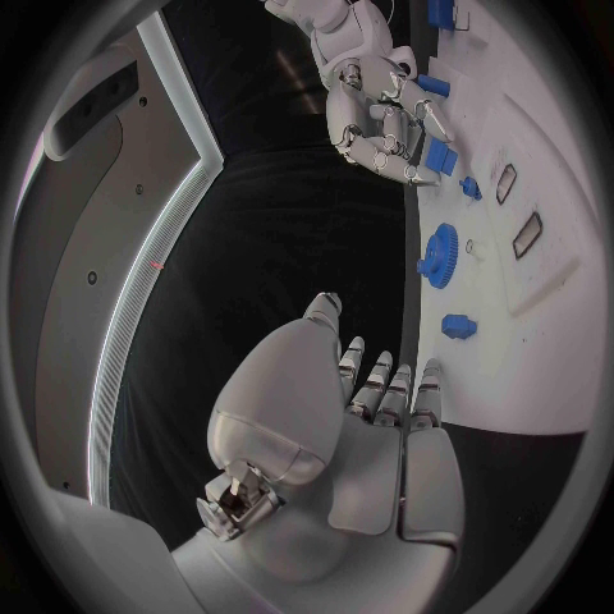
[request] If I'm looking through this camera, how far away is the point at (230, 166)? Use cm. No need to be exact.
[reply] Maybe 128 cm.
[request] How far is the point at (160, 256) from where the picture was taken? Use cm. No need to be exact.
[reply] 98 cm from the camera.
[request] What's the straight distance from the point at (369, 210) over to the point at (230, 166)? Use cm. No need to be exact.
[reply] Around 130 cm.
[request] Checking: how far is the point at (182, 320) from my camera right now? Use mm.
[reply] Somewhere near 776 mm.
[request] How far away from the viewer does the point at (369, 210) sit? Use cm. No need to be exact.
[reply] It's about 72 cm away.
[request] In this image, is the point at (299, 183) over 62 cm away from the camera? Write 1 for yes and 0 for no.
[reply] 1
